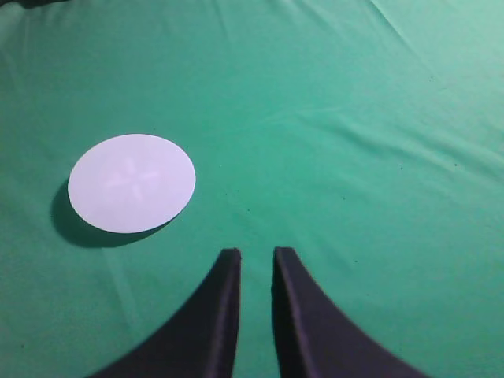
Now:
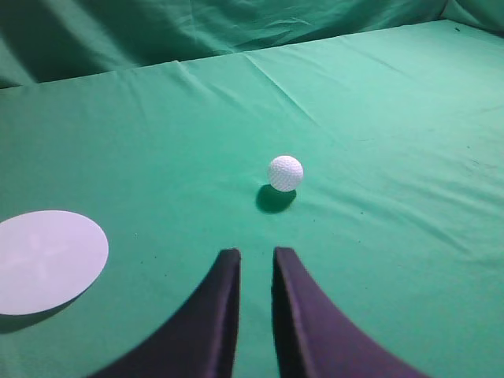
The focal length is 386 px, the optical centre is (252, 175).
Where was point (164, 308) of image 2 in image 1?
[247, 241]
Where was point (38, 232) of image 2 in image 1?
[132, 156]
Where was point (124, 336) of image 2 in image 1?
[212, 263]
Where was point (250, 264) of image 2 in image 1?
[331, 209]
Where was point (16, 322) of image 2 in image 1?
[118, 238]
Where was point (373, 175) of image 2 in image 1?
[474, 121]
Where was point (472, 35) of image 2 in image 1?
out of view
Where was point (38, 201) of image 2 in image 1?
[129, 122]
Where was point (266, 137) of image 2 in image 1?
[355, 67]
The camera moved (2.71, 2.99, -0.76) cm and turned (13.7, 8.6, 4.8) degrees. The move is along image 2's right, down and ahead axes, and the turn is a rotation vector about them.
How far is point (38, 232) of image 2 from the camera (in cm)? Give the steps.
Same point in image 1: (132, 156)
Lens distortion: small
With the camera's turn undone = (132, 156) rotated by (-13.7, -8.6, -4.8) degrees = (64, 265)
Shift in y = 265 - 232 = 33 px
Pixels from centre = 265 - 175 = 90 px
Depth = (focal length * move down - pixels from centre * move ahead) / shift = (386 * 2.99 - 90 * (-0.76)) / 33 = (1154.14 - (-68.4)) / 33 = 1222.54 / 33 = 37.0 cm
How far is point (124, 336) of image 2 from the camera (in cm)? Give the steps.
Same point in image 1: (212, 263)
Lens distortion: small
With the camera's turn undone = (212, 263) rotated by (-13.7, -8.6, -4.8) degrees = (158, 378)
Shift in y = 378 - 336 = 42 px
Pixels from centre = 378 - 175 = 203 px
Depth = (focal length * move down - pixels from centre * move ahead) / shift = (386 * 2.99 - 203 * (-0.76)) / 42 = (1154.14 - (-154.28)) / 42 = 1308.42 / 42 = 31.2 cm
